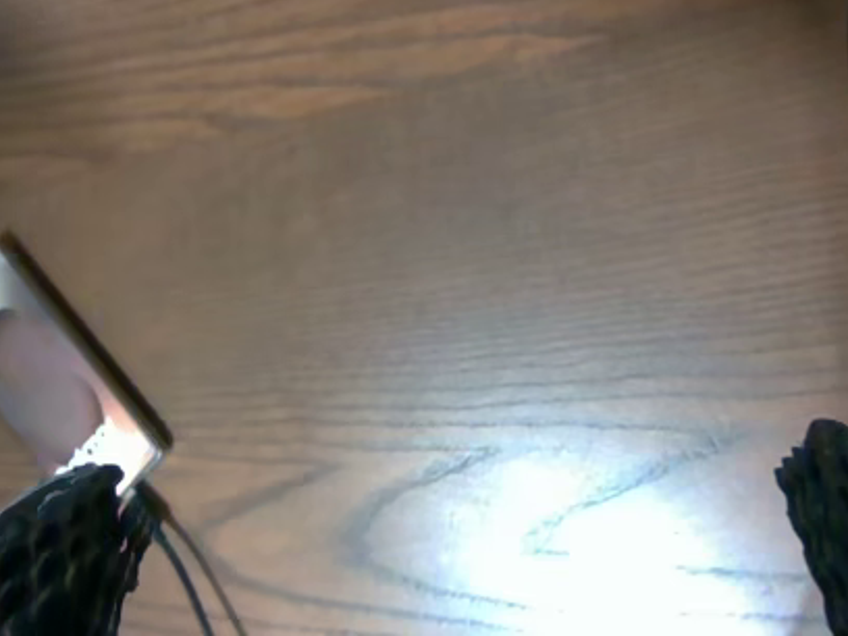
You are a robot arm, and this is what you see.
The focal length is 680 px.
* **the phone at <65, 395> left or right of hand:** Left
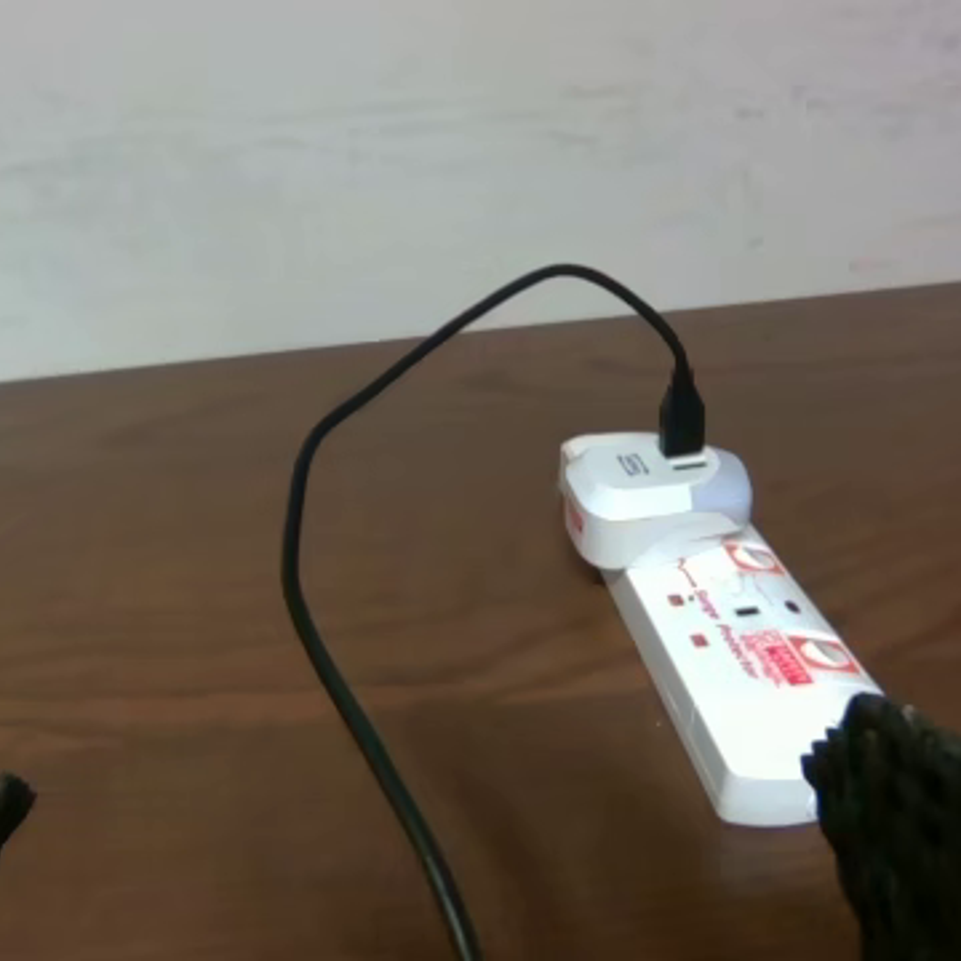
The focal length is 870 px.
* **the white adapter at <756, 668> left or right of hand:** Right
